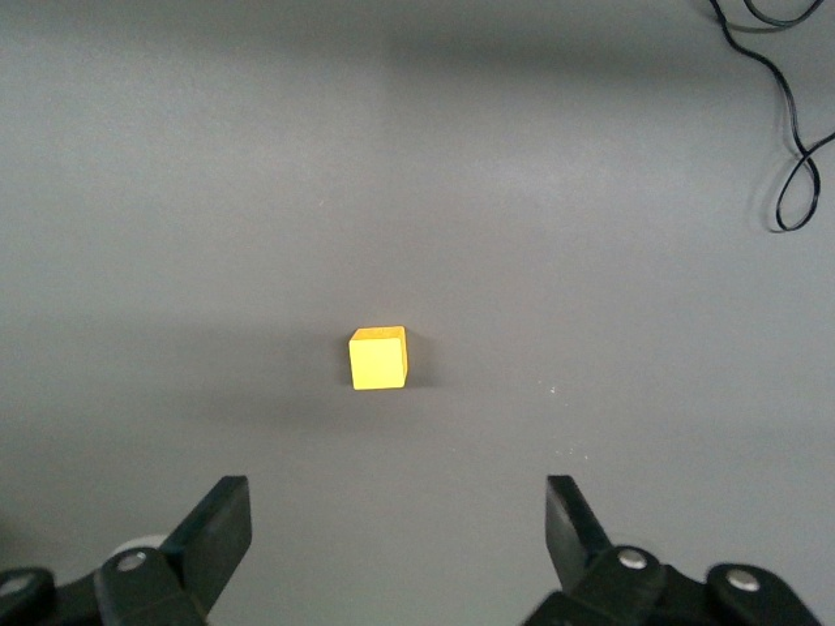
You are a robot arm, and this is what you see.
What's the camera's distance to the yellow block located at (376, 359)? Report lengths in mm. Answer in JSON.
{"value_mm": 490}
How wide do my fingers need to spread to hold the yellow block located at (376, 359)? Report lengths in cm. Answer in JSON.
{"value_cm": 5.9}
